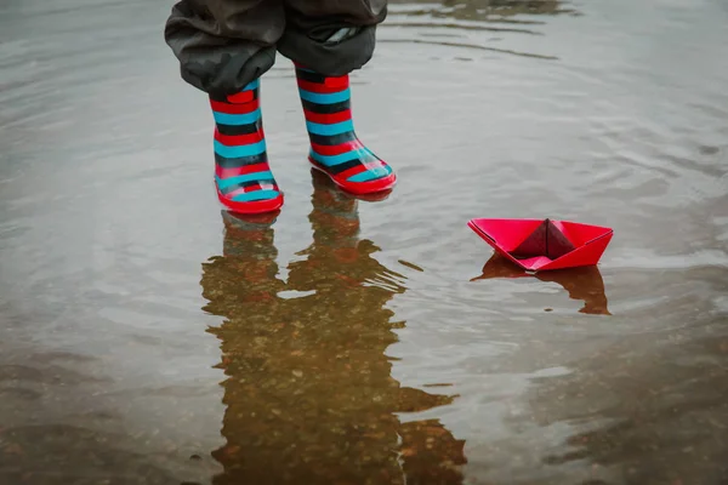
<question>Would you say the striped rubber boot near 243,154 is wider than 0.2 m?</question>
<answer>No</answer>
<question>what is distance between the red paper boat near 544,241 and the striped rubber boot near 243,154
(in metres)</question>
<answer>0.52</answer>
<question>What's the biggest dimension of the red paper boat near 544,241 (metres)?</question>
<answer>0.19</answer>
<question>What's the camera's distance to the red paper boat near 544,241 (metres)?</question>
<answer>1.89</answer>
